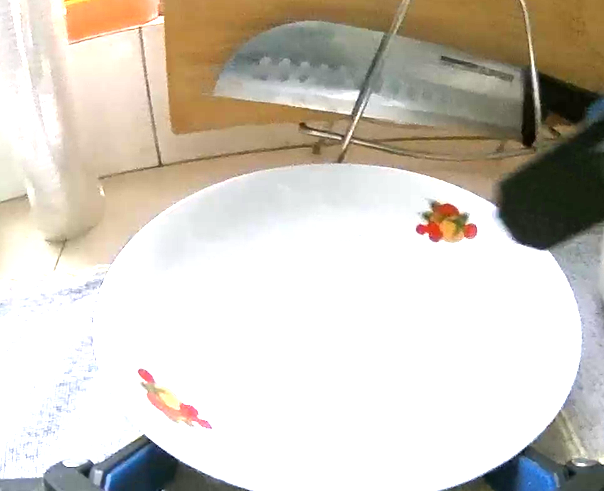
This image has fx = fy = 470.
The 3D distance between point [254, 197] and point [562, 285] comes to 15 centimeters.
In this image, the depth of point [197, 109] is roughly 24 centimeters.
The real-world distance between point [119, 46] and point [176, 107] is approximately 11 centimeters.
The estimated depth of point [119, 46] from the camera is 29 centimeters.
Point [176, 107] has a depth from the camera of 24 centimeters.
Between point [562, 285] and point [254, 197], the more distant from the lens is point [254, 197].
